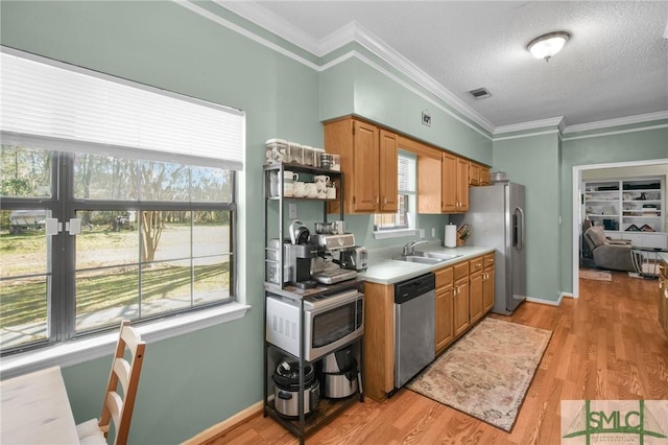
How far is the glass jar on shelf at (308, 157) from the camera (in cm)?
236.7
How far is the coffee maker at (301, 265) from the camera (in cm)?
215.0
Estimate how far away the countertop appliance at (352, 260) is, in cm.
253.1
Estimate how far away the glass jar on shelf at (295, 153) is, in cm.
227.7
